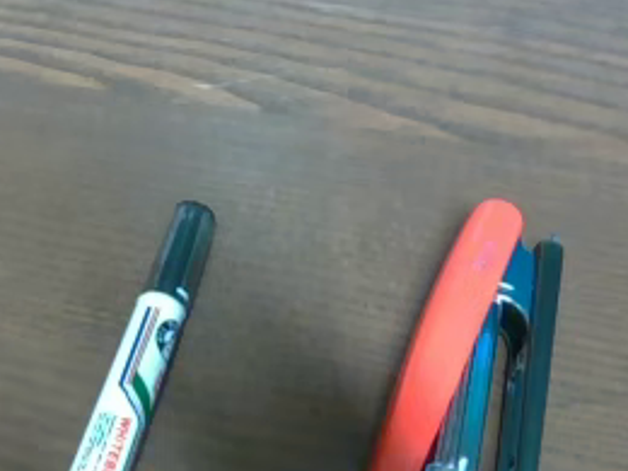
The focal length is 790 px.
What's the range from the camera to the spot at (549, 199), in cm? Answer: 29.4 cm
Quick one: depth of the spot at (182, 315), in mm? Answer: 229 mm
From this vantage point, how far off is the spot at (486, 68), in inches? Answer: 13.1 in
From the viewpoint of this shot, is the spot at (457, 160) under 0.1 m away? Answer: No
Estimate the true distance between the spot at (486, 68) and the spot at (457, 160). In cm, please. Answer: 5.3 cm
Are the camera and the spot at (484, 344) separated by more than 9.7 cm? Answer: Yes
